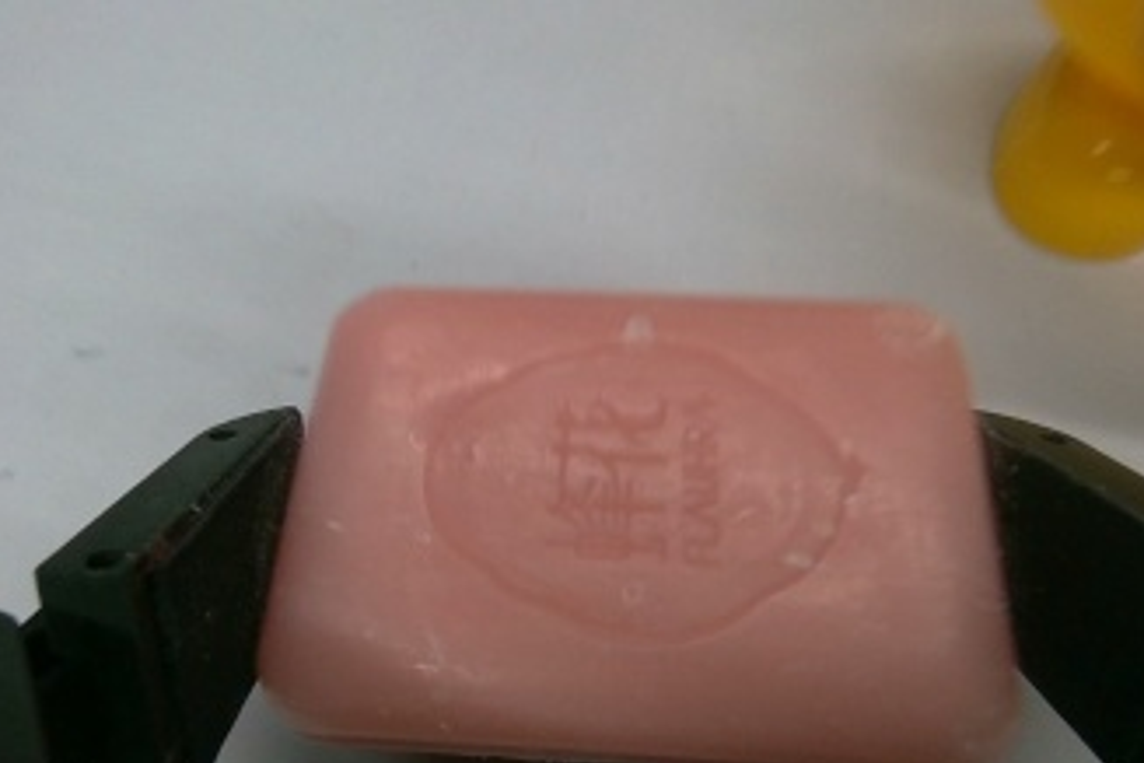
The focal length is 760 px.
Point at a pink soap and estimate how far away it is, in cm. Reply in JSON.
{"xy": [638, 561], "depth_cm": 7.1}
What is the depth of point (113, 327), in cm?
12.7
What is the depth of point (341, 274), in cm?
12.9
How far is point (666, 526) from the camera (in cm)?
7.2
